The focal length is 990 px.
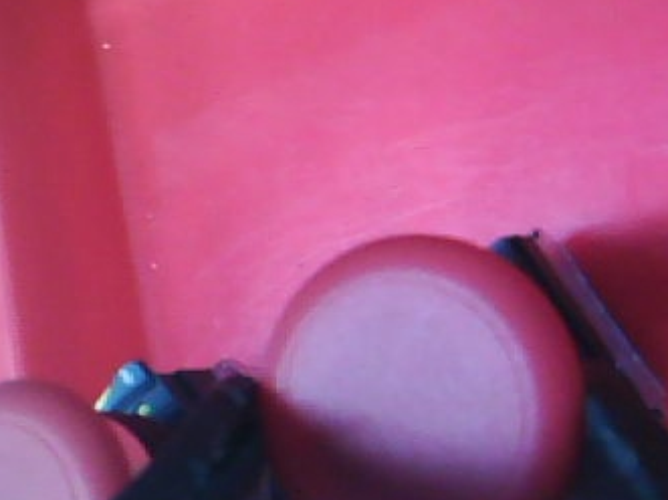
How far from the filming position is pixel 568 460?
0.104 metres

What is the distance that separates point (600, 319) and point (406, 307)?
0.246 ft

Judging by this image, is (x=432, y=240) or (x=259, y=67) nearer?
(x=432, y=240)

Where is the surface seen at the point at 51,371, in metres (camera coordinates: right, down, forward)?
(-0.055, 0.024, 0.204)

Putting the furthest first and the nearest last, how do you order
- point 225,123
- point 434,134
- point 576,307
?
point 225,123 → point 434,134 → point 576,307

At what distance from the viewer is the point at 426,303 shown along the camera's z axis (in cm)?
11.1

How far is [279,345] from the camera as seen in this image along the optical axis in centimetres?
11.7

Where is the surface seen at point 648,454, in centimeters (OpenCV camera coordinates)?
(2.9, 1.9, 9.1)

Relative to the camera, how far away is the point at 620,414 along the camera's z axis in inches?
3.88

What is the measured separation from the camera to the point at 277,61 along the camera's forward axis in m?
0.219

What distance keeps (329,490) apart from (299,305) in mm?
21

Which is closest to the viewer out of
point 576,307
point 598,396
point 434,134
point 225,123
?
point 598,396

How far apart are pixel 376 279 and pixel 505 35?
10.0 cm

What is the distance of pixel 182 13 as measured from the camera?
23.1 cm

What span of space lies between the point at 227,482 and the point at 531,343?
0.036 meters

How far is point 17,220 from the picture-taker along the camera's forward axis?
21.0 centimetres

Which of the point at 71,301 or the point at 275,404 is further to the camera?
the point at 71,301

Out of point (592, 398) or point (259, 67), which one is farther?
point (259, 67)

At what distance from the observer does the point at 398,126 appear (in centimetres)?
20.5

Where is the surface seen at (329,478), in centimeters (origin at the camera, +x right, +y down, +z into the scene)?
(0.0, 2.5, 11.1)

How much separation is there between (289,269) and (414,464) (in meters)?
0.106

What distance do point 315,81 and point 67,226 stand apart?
0.201 ft

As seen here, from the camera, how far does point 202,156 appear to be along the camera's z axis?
0.734 ft
